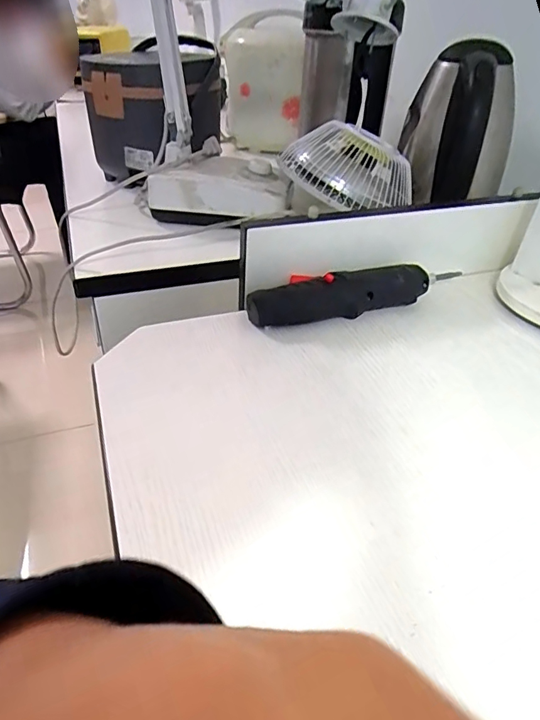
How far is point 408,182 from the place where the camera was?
662 millimetres

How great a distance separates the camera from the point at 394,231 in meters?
0.533

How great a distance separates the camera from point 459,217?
0.551m

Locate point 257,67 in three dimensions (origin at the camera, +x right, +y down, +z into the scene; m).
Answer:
(-0.025, -0.545, 0.908)

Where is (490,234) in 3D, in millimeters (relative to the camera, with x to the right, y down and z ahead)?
(255, -147, 582)

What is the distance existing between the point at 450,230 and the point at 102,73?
0.553 meters

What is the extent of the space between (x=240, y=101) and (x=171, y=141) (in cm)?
38.3

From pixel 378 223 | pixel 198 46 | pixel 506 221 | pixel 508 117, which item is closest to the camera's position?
pixel 378 223

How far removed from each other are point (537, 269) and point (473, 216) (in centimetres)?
9.0

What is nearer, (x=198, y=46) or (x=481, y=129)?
(x=481, y=129)

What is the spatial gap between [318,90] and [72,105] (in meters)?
0.970

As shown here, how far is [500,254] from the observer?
60.2cm

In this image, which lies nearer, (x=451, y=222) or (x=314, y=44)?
(x=451, y=222)

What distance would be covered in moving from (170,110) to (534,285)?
1.650 ft

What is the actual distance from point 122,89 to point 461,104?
1.521 feet

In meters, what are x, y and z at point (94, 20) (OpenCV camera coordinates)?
(-0.819, -1.583, 2.235)

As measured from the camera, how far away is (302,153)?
632 millimetres

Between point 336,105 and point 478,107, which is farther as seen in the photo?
point 336,105

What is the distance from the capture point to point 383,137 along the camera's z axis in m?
0.916

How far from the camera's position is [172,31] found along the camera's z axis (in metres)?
0.627

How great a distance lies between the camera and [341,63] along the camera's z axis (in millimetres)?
763

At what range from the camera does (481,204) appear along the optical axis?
21.67 inches

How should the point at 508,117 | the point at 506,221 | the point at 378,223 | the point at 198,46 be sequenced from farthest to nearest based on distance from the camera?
the point at 198,46 → the point at 508,117 → the point at 506,221 → the point at 378,223
